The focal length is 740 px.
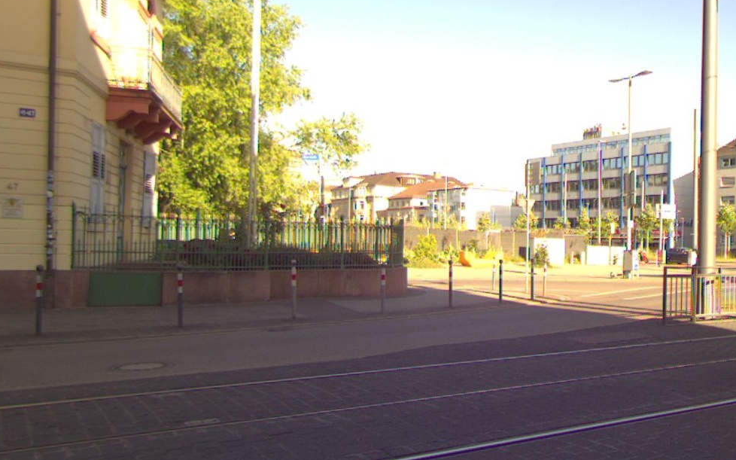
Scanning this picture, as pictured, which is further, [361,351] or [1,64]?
[1,64]

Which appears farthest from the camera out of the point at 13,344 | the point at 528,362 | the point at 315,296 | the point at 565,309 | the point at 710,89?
the point at 315,296

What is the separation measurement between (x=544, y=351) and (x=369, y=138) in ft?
177

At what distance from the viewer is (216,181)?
5902cm

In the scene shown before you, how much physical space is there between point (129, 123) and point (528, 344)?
47.1 feet

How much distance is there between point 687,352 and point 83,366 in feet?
22.9

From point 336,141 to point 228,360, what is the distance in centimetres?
5354

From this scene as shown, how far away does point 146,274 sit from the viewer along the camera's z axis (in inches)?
619

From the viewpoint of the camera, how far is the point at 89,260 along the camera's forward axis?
1538cm

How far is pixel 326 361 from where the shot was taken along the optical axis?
828 centimetres

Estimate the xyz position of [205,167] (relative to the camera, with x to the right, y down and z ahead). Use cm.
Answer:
(-1154, -437, 5718)

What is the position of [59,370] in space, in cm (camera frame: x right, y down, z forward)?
(-316, 141, 838)

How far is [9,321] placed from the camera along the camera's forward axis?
12.6 m

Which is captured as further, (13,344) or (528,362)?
(13,344)

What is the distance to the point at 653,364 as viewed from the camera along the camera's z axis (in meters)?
7.85

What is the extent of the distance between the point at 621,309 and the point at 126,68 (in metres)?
14.0

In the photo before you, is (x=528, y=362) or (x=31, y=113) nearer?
(x=528, y=362)

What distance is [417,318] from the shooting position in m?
13.2

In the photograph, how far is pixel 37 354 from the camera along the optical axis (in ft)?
31.4

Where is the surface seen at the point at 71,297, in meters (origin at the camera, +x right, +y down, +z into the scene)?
(-5.47, 1.24, 15.09)

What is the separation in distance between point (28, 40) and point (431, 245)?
3233 centimetres

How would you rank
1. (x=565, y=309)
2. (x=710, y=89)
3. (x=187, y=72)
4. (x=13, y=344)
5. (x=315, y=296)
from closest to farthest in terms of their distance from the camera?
(x=13, y=344) < (x=710, y=89) < (x=565, y=309) < (x=315, y=296) < (x=187, y=72)

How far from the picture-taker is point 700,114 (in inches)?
510
